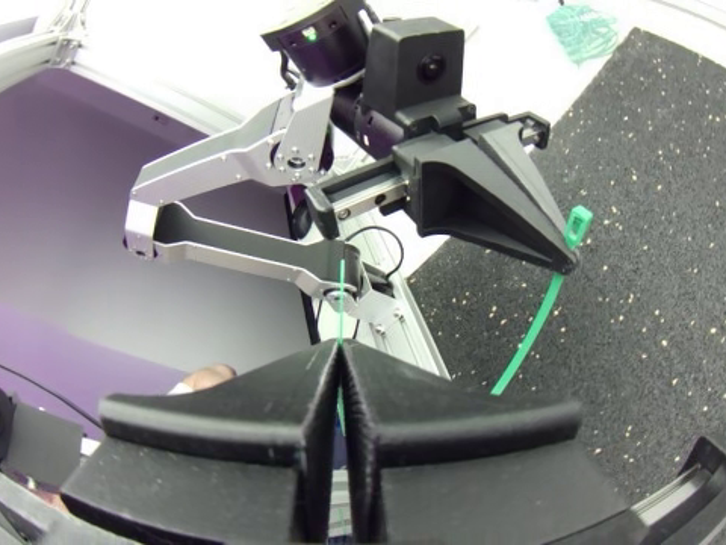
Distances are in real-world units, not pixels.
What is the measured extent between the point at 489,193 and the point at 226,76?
26.54 inches

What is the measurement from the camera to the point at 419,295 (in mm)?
517

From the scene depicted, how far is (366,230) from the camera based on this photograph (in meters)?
0.65

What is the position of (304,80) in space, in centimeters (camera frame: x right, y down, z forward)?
(-3.7, -12.7, 20.0)

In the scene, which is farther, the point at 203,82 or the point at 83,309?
the point at 83,309

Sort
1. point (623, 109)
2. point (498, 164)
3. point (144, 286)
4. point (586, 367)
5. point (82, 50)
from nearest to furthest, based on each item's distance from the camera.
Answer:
1. point (498, 164)
2. point (586, 367)
3. point (623, 109)
4. point (82, 50)
5. point (144, 286)

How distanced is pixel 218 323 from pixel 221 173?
1.30 m

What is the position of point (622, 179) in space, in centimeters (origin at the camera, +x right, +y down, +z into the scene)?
(31.2, -10.5, 31.4)

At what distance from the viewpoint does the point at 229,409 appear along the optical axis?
0.147ft

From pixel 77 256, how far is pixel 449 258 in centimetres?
137.0

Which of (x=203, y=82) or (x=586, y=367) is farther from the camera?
(x=203, y=82)

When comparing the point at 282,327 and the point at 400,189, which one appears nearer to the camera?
the point at 400,189

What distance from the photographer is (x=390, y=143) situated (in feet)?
0.61

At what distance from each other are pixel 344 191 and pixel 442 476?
0.482 feet

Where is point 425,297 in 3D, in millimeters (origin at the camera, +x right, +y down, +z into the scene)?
(94, 38, 508)

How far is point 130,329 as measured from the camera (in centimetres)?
108.9

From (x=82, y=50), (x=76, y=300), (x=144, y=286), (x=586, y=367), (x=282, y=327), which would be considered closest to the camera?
(x=586, y=367)

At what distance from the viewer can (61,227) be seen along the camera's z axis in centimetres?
100.2

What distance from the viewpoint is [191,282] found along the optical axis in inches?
55.87

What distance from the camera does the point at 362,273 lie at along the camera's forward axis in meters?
0.50

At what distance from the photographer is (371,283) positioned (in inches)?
20.22

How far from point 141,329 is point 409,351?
1.14 metres

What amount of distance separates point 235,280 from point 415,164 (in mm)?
1610
